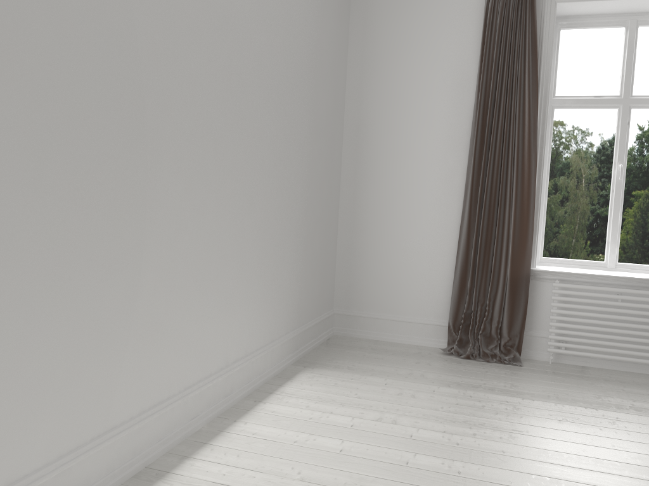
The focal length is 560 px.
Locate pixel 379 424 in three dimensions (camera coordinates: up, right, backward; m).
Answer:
(-0.89, 0.27, -2.74)

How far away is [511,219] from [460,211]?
1.27 feet

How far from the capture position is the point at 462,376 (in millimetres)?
3628

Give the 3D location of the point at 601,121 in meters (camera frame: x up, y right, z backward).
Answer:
(0.93, 2.12, -4.30)

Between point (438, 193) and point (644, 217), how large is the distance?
1545 millimetres

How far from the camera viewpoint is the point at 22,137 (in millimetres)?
1544

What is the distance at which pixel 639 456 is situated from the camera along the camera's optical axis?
2535mm

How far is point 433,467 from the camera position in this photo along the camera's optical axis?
2.31m

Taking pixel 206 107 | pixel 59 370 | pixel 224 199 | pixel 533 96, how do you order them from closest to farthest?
pixel 59 370, pixel 206 107, pixel 224 199, pixel 533 96

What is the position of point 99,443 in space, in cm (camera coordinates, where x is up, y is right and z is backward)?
(-69, -77, -193)

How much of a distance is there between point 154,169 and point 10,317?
2.60 ft

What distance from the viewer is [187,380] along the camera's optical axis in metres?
2.48

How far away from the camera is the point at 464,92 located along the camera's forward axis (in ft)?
13.9

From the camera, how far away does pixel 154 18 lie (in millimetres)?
2070

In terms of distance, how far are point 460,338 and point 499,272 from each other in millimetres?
572

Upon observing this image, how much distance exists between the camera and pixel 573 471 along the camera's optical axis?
7.69 feet

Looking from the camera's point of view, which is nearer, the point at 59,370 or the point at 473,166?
the point at 59,370

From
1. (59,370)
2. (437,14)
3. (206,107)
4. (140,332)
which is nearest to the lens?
(59,370)

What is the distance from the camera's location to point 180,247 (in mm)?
2352

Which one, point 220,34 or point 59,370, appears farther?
point 220,34

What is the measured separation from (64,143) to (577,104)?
3.86 meters

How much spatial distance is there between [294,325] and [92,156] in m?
2.19

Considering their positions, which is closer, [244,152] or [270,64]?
[244,152]
